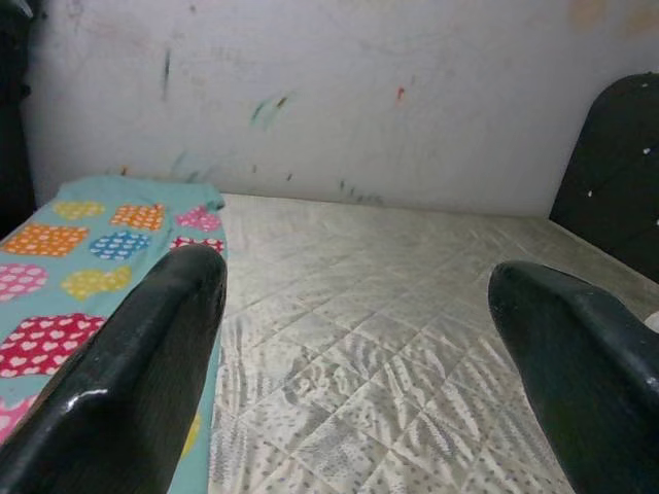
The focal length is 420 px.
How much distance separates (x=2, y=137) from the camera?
3.625 feet

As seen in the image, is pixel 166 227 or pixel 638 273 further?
pixel 638 273

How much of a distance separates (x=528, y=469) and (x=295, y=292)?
1.681ft

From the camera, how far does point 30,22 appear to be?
108.2 cm

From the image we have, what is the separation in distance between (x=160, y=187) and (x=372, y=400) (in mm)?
939

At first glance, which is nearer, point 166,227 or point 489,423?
point 489,423

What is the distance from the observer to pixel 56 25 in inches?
44.51

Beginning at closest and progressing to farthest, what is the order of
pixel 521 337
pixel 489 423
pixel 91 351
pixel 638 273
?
pixel 91 351
pixel 521 337
pixel 489 423
pixel 638 273

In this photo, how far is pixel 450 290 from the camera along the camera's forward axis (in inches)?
39.34

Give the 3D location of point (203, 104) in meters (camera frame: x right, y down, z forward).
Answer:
(-0.400, -0.430, 1.276)

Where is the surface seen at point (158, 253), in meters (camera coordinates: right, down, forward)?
(-0.392, 0.018, 0.930)

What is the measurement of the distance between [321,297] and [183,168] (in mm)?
739

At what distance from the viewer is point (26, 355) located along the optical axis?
24.17 inches

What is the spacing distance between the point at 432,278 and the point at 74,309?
765 millimetres

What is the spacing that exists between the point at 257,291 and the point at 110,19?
895 millimetres

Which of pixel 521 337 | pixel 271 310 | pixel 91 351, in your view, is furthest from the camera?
pixel 271 310

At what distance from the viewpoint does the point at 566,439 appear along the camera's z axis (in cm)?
7.4

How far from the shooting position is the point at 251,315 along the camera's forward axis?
0.789 m

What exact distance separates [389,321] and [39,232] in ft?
2.600

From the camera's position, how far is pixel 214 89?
4.149ft

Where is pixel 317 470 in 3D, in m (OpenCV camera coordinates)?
(-0.021, 0.280, 0.518)

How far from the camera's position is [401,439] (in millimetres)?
579
